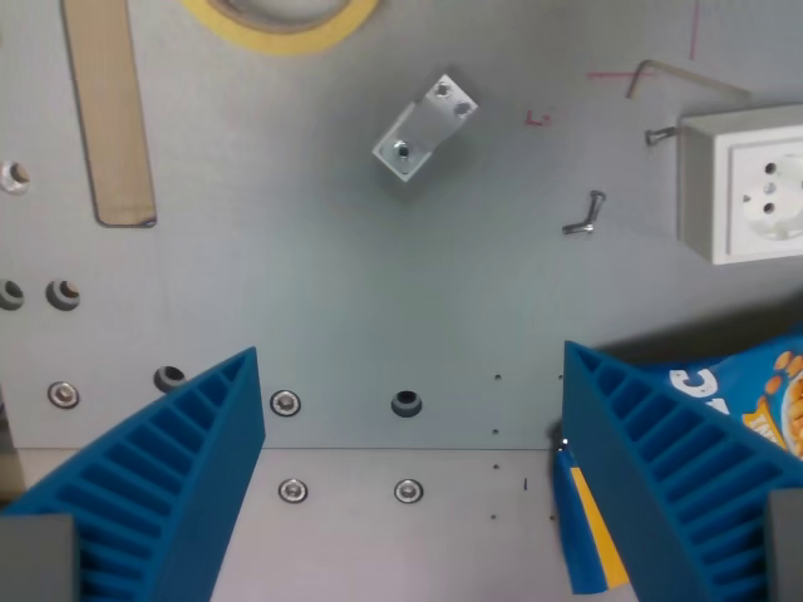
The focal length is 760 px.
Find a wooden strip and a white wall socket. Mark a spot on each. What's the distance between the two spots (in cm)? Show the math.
Wooden strip: at (107, 113), depth ≈ 37.8 cm
White wall socket: at (747, 182), depth ≈ 34.5 cm
Offset in the image plane ≈ 30.4 cm
Depth offset = 37.8 - 34.5 = 3.3 cm
Total distance = sqrt(offset in the image plane^2 + depth offset^2) = sqrt(30.4^2 + 3.3^2) = 30.6 cm
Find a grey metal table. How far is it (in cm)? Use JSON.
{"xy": [377, 289], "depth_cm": 41.3}
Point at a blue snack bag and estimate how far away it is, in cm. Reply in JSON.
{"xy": [742, 401], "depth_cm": 39.2}
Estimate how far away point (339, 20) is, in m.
0.314
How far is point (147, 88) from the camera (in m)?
0.373
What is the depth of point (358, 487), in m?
0.459
